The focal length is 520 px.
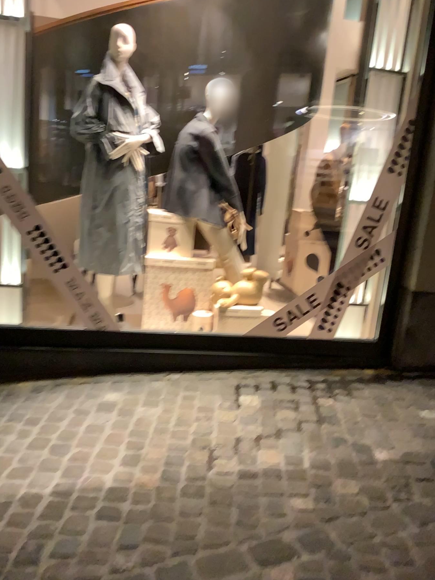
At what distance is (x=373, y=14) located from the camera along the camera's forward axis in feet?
11.8

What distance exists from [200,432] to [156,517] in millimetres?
630

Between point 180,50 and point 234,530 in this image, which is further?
point 180,50

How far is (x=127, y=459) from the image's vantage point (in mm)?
2303

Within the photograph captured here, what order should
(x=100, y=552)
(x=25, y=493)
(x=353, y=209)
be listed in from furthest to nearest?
(x=353, y=209)
(x=25, y=493)
(x=100, y=552)

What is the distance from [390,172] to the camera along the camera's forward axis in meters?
3.10

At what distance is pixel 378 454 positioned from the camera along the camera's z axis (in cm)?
240

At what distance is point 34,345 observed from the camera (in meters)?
2.96

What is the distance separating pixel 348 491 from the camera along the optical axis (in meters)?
2.13

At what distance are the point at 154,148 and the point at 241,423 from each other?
1864 mm

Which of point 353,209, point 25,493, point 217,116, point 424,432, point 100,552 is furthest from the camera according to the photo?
point 217,116

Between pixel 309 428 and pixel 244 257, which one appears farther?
pixel 244 257

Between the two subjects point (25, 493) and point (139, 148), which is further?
point (139, 148)

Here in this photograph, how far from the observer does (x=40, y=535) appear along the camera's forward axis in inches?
73.1

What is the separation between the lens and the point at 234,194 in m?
3.43

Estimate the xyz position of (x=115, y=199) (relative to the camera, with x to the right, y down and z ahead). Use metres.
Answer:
(-0.64, -0.56, 3.21)

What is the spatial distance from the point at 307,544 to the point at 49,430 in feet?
4.36

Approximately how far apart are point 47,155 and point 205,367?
176 centimetres

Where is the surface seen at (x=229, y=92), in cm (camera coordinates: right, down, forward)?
(8, -130, 337)

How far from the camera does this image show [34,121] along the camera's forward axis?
138 inches

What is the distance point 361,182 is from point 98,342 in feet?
6.04

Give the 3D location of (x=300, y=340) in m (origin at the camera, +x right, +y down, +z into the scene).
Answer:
(0.52, 0.32, 3.24)

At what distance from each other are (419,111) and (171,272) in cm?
182
